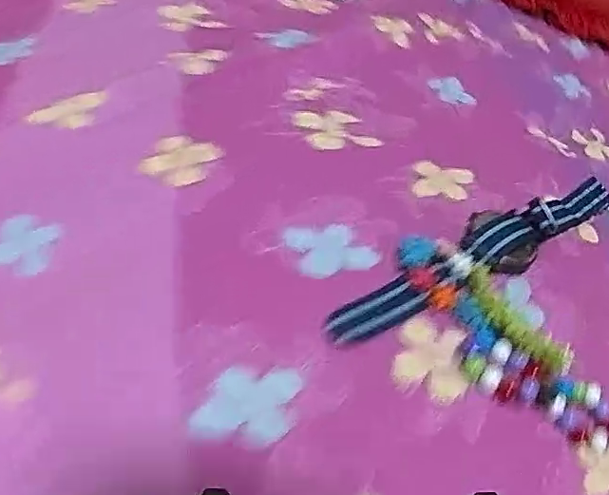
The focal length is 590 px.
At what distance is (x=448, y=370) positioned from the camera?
24.8 cm

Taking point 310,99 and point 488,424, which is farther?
point 310,99

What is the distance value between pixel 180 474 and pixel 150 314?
0.238 feet

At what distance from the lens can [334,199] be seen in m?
0.31

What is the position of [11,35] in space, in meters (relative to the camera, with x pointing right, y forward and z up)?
(-0.217, 0.383, 0.169)

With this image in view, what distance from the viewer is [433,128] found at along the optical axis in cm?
37.8

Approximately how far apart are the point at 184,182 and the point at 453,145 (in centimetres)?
17.4

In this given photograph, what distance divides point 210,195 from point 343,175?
7.6cm

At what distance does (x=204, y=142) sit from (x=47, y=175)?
0.289ft

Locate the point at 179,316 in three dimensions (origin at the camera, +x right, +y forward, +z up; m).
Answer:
(-0.053, 0.242, -0.028)

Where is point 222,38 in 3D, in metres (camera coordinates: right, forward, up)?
(-0.060, 0.411, 0.155)

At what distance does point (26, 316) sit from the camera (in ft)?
0.75

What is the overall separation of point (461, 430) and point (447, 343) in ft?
0.14

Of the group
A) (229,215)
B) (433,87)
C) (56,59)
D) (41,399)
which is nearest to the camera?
(41,399)

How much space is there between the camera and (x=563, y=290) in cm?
29.9

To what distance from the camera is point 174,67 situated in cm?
37.4

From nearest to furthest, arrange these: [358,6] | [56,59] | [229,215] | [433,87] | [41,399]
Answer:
[41,399] → [229,215] → [56,59] → [433,87] → [358,6]

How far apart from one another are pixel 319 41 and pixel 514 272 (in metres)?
0.24

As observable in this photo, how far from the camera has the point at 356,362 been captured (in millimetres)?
243

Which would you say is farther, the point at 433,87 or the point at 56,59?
the point at 433,87

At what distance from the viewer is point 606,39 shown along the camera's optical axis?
588 mm

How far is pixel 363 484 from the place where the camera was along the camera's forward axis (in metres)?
0.20

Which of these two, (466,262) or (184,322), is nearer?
(184,322)
